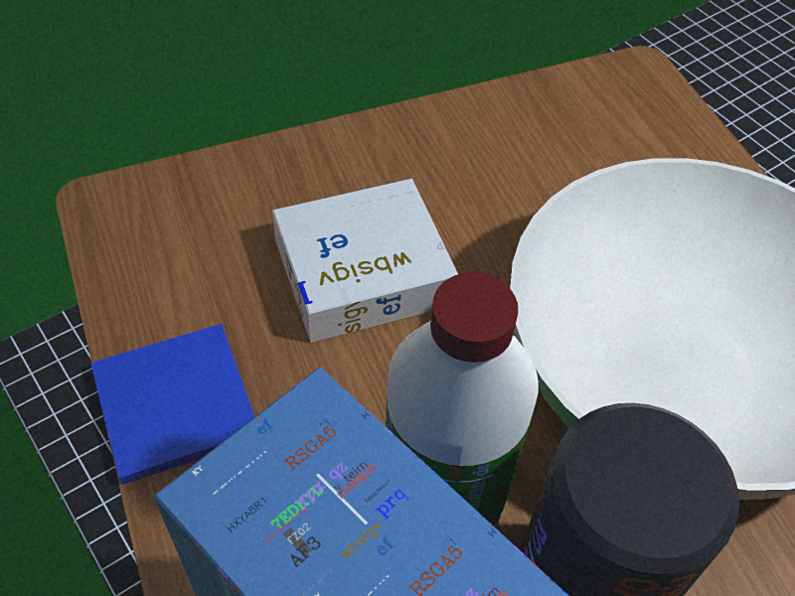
Operator: the can seen at (x=632, y=505) or the spot at (x=301, y=272) nearer to camera
Robot: The can seen at (x=632, y=505)
Operator: Depth check: which is nearer the camera, the tile seen at (x=171, y=401) or the spot at (x=442, y=132)?
Robot: The tile seen at (x=171, y=401)
Operator: What's the camera depth reading for the spot at (x=677, y=517)?
Robot: Roughly 12.4 in
